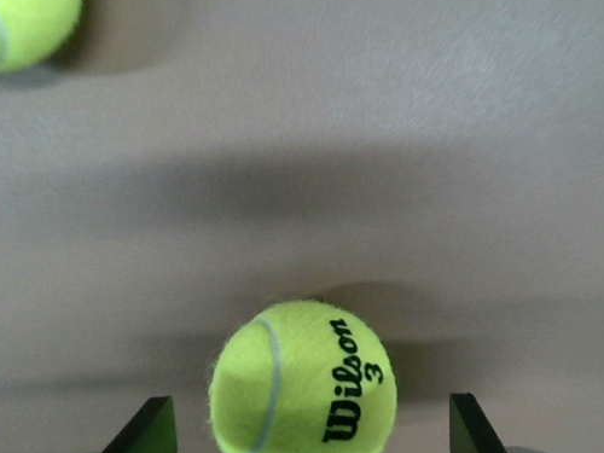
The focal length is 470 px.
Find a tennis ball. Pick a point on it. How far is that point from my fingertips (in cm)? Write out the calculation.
Where the fingertips would meet: pixel (312, 405), depth: about 16.4 cm
Tennis ball: pixel (305, 389), depth: about 14.6 cm
Forward = object depth - fingertip depth = 14.6 - 16.4 = -1.8 cm
Right of the fingertips: about -0.1 cm
Down from the fingertips: about -1.1 cm
Straight-line distance = sqrt(forward^2 + right^2 + down^2) = sqrt((-1.8)^2 + (-0.1)^2 + (-1.1)^2) = 2.1 cm
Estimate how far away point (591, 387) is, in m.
0.199
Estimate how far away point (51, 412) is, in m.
0.221
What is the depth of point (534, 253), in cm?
18.8
